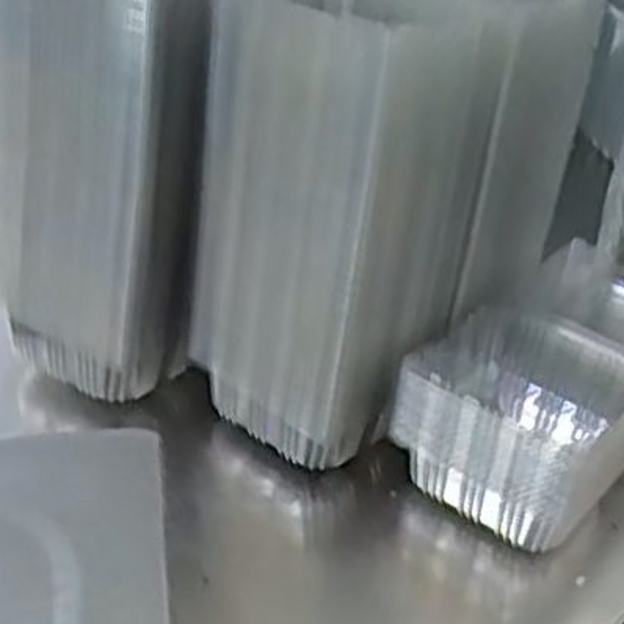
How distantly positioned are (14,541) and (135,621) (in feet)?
0.254

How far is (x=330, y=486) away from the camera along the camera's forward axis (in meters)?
0.673

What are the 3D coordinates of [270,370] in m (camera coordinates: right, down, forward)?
(-0.026, 0.037, 0.643)

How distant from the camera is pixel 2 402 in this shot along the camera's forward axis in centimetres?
81.3

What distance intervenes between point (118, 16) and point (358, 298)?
0.204 metres

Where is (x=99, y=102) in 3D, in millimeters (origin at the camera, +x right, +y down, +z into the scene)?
(-124, -123, 613)

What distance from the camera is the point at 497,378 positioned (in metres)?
0.681

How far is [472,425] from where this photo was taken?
1.938ft

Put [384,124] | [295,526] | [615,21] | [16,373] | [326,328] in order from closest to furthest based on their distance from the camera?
1. [384,124]
2. [326,328]
3. [295,526]
4. [16,373]
5. [615,21]

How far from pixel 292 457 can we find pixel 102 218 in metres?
0.201

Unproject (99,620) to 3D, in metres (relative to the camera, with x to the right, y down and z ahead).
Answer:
(-0.087, 0.127, 0.427)

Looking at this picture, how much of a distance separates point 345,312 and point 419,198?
7.7 cm

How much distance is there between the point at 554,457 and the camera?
1.841 feet

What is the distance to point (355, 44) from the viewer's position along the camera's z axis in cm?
50.9

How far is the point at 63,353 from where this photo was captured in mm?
710

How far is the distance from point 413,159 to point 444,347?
0.142m

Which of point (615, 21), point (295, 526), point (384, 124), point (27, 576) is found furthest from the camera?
point (615, 21)

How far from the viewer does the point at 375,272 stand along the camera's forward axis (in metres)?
0.579

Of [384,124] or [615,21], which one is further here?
[615,21]

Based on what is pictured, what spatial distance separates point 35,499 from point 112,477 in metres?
0.036

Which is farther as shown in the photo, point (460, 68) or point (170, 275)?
point (170, 275)

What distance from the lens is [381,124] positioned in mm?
523
